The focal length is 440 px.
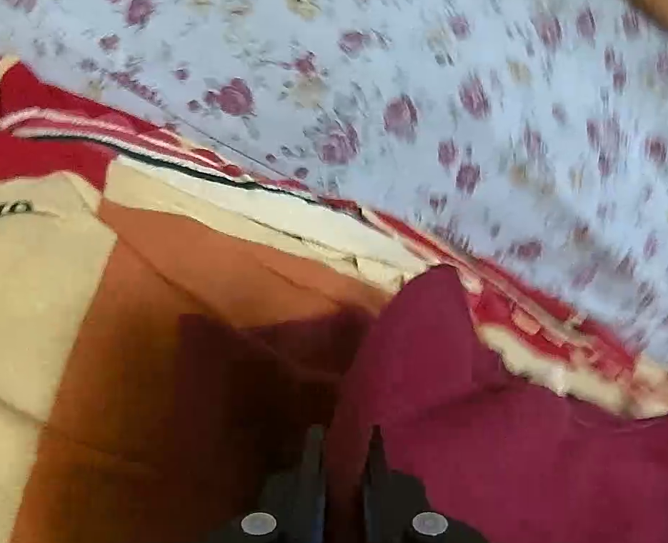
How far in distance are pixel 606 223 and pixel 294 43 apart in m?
0.307

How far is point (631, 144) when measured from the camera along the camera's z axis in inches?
13.99

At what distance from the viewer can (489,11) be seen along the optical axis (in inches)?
11.36

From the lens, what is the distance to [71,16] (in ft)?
0.740

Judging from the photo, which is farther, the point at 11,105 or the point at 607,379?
the point at 607,379

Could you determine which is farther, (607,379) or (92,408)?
(607,379)

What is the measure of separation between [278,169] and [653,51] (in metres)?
0.388

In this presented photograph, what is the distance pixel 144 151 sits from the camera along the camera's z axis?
260 millimetres

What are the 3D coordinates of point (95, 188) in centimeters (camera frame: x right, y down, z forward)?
(-13.1, -4.9, 21.5)

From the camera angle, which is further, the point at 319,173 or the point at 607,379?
the point at 607,379

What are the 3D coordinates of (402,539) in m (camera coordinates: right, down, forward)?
(0.013, 0.051, 0.072)

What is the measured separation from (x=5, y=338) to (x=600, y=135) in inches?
17.75

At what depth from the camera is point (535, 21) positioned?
299 millimetres

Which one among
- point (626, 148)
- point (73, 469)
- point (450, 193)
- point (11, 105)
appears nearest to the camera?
point (73, 469)

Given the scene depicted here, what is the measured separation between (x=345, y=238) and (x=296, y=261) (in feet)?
0.156

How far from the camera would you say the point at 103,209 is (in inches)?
8.28

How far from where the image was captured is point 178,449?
0.142m

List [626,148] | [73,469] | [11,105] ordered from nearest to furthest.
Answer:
[73,469], [11,105], [626,148]

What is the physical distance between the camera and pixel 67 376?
0.140 m

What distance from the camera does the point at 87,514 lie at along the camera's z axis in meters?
0.111

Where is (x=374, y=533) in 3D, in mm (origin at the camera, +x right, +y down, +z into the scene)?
(8, 50, 74)

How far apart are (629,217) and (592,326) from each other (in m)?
0.118

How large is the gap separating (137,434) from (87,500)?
32 millimetres
